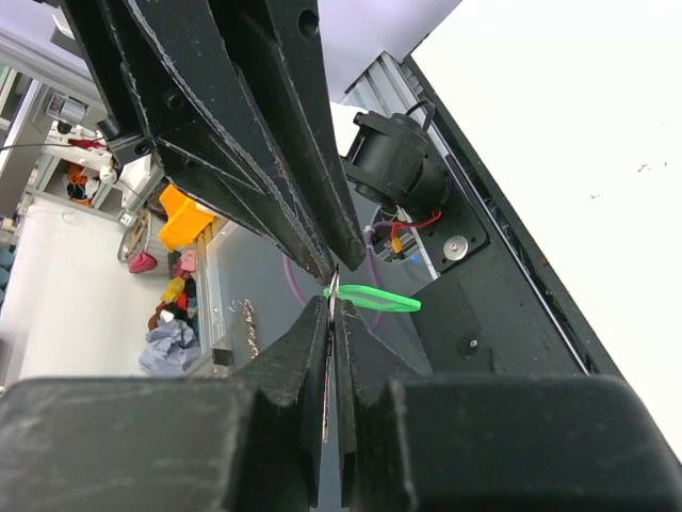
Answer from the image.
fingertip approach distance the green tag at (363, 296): 1.2 cm
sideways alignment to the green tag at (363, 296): Right by 1.3 cm
